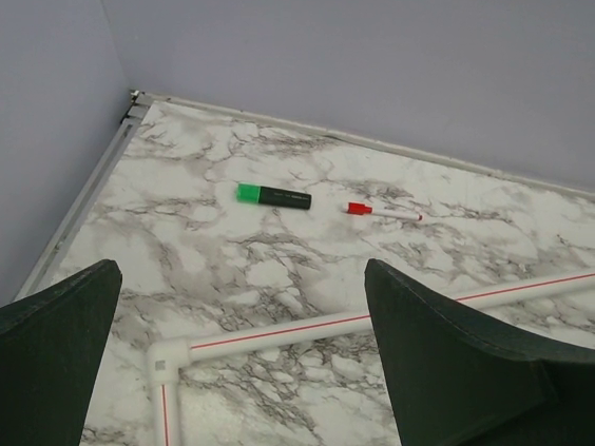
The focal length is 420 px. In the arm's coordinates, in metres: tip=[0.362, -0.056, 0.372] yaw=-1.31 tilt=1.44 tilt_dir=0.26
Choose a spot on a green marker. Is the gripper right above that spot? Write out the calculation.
Green marker: at (249, 193)
Going straight down, the gripper lands at: (238, 407)
Error right in the image ~ 0.007 m
Error up in the image ~ 0.274 m
Image right, in the arm's axes = (cos(yaw), sin(yaw)) = (cos(-1.31), sin(-1.31)) = (0.258, -0.966)
Image up, in the arm's axes = (-sin(yaw), cos(yaw)) = (0.966, 0.258)
Move = error right * image right + error up * image up = 0.007 * (0.258, -0.966) + 0.274 * (0.966, 0.258) = (0.266, 0.064) m
Goal = tip + move = (0.362, -0.056) + (0.266, 0.064) = (0.628, 0.008) m
Distance to move = sqrt(0.266**2 + 0.064**2) = 0.274 m
Lined up (within 0.02 m)? 0.274 >= 0.02, so no
